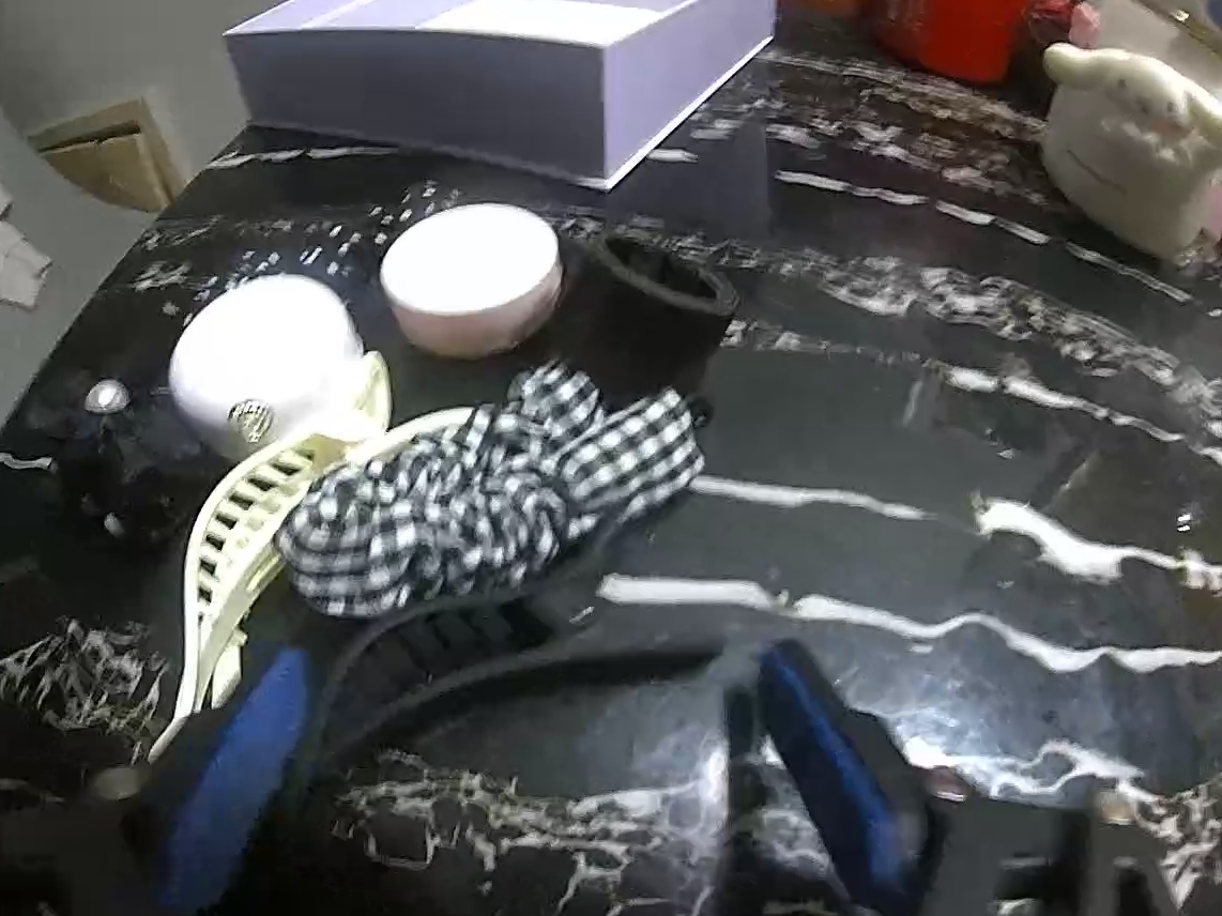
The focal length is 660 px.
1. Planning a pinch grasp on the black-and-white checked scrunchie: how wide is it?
around 3.7 cm
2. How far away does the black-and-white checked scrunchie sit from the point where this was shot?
around 13.1 cm
